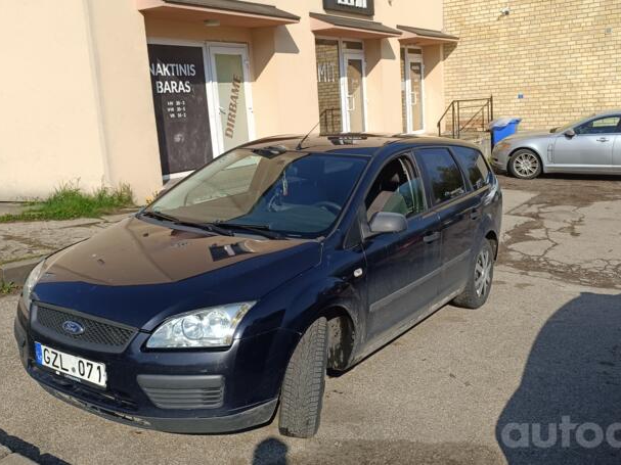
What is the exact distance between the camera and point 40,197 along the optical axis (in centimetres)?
886

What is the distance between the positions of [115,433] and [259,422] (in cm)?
91

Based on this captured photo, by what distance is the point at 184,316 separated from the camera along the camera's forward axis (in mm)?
2942

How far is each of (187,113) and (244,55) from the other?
5.95 feet

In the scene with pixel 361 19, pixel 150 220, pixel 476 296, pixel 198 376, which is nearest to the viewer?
pixel 198 376

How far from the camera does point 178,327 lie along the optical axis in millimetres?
2932

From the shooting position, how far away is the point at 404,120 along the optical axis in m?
17.3

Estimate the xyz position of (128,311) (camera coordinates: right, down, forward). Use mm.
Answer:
(-899, 389, 2981)

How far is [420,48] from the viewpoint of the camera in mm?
18244

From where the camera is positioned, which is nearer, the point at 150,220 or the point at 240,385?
the point at 240,385

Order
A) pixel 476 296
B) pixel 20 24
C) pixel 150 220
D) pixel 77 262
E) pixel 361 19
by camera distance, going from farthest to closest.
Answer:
pixel 361 19 → pixel 20 24 → pixel 476 296 → pixel 150 220 → pixel 77 262

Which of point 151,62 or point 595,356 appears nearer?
point 595,356

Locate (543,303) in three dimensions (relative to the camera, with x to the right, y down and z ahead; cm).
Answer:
(224, 68, 572)

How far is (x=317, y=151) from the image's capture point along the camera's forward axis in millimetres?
4426

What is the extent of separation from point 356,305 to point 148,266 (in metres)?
1.24

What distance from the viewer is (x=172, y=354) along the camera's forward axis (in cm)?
290

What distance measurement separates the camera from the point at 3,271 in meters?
5.65

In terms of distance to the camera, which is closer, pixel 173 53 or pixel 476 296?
pixel 476 296

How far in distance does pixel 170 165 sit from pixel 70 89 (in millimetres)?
2060

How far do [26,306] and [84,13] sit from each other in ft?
19.0

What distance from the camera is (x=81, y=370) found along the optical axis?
3.04 meters

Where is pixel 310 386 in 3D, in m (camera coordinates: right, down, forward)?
(0.00, 0.84, 3.25)

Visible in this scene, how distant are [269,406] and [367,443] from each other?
66 cm
